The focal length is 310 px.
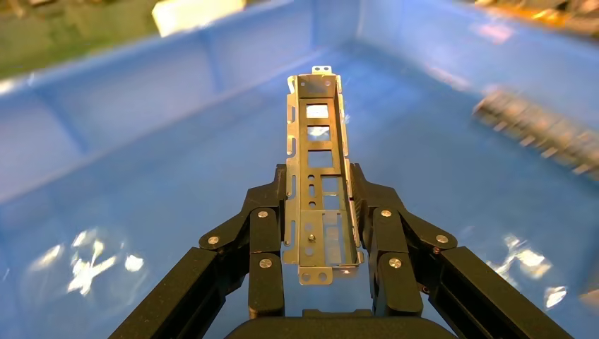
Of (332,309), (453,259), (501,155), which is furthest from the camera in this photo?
(501,155)

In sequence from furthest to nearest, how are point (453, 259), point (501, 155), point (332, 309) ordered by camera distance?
1. point (501, 155)
2. point (332, 309)
3. point (453, 259)

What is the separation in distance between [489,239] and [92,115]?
0.973 ft

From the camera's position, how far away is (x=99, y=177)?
0.760 feet

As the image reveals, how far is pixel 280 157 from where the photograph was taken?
249 mm

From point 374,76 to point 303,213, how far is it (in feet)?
0.74

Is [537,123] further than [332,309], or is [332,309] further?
[537,123]

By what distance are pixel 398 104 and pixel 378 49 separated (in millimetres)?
102

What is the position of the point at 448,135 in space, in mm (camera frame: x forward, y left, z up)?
(268, -130, 33)

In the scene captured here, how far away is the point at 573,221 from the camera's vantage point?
0.714ft

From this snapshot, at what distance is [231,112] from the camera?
0.922ft

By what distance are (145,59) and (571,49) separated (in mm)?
328

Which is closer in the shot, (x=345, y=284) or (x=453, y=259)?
(x=453, y=259)

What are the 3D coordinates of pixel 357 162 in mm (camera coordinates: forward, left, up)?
(247, -46, 9)

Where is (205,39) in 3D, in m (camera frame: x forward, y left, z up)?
(0.252, 0.078, 0.111)

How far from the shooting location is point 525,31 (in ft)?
0.83

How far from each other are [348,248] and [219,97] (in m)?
0.21

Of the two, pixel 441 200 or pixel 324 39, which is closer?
pixel 441 200

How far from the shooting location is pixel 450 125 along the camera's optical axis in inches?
10.85

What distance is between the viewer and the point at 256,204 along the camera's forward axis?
0.13 meters

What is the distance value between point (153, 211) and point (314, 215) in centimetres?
13.1

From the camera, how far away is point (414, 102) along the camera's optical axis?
29.4cm

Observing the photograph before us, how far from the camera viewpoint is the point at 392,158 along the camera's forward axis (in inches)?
9.84
